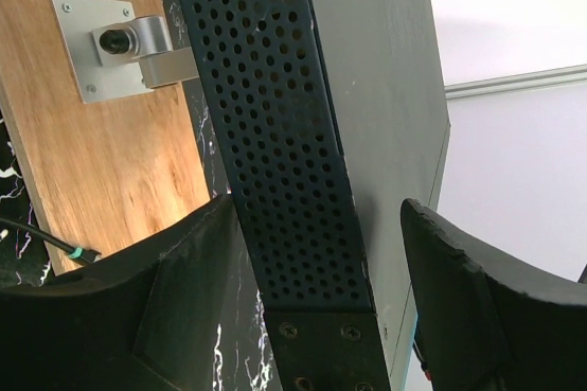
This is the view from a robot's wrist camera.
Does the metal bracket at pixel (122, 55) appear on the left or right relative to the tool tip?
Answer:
left
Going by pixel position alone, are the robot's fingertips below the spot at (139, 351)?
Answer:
No.
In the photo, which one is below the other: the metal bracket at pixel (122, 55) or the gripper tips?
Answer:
In the photo, the gripper tips are below the metal bracket at pixel (122, 55).
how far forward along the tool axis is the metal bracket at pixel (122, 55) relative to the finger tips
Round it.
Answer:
Around 10 in forward.
